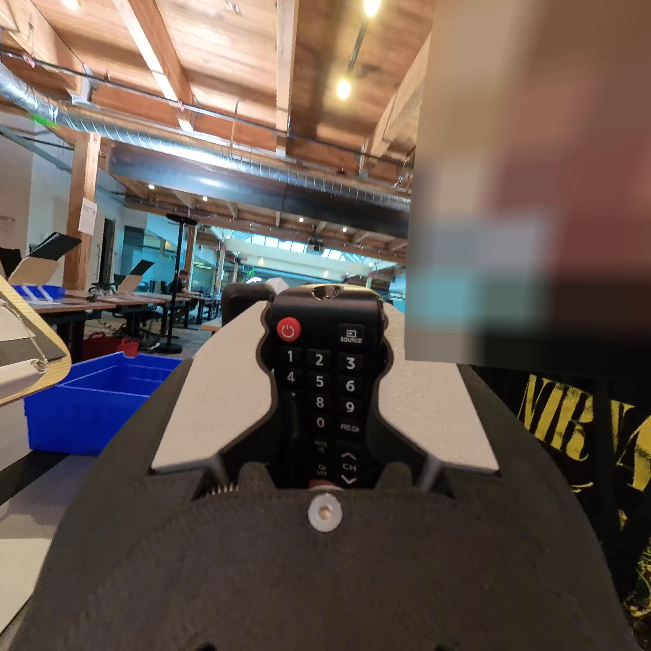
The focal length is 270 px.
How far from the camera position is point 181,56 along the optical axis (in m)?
2.91

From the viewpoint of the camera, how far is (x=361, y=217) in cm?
448.6

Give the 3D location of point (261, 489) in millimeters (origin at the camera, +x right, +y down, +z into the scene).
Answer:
(-13, 33, 54)

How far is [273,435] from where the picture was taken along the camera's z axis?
0.07 m

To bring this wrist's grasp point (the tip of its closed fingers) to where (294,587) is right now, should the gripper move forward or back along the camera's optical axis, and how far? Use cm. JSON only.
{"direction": "back", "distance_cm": 10.2}

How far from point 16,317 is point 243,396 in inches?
13.24

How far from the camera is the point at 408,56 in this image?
2489mm

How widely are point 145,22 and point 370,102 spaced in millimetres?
2177

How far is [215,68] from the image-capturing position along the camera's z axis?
3.00 m

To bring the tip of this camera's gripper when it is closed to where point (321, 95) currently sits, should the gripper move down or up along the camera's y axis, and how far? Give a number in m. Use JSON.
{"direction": "up", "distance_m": 2.613}

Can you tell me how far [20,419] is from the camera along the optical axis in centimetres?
45.6

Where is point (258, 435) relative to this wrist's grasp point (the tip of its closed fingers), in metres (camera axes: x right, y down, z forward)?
(-0.017, 0.038, -0.075)

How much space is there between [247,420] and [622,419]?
13.65 inches

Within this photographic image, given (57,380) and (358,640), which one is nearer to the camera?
(358,640)

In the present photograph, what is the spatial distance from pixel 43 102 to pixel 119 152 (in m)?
0.89

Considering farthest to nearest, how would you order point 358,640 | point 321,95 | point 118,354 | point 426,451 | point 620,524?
point 321,95 → point 118,354 → point 620,524 → point 426,451 → point 358,640

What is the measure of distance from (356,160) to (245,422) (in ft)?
15.41

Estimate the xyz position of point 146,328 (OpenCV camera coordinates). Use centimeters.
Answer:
(-299.1, 5.4, 455.9)

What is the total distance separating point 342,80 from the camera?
9.347ft

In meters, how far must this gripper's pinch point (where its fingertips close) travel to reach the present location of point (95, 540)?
0.11

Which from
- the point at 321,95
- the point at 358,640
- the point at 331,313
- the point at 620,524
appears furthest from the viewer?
the point at 321,95

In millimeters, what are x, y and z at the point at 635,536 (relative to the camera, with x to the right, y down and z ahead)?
(256, 175, 226)

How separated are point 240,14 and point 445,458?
144.36 inches

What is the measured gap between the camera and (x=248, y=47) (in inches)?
105.86

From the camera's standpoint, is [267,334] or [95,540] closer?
[95,540]

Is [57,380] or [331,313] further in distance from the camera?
[57,380]

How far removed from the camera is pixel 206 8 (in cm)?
237.7
